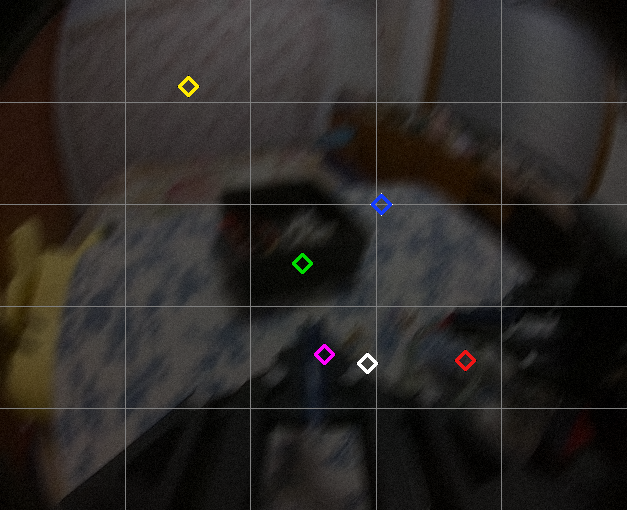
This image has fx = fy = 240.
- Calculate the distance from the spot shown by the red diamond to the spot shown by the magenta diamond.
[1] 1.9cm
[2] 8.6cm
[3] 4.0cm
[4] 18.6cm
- 4
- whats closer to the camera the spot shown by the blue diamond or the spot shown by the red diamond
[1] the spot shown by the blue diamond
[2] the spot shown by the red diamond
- 2
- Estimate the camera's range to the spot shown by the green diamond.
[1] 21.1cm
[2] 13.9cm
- 1
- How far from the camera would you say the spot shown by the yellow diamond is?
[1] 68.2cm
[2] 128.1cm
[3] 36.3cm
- 2
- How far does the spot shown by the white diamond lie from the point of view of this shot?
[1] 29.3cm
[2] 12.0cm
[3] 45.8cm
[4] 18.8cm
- 4
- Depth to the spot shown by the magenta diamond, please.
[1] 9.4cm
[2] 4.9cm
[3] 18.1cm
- 1
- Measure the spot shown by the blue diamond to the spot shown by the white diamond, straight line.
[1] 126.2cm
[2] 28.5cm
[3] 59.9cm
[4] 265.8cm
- 2
